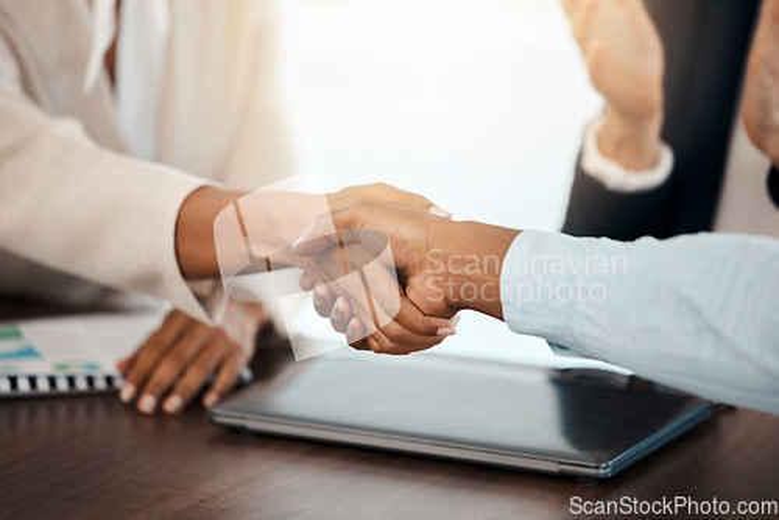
Tell me how long the notebook on table at x=466, y=410 is, end to end. No need to be exact. Reply in plain English. Probably 35 cm.
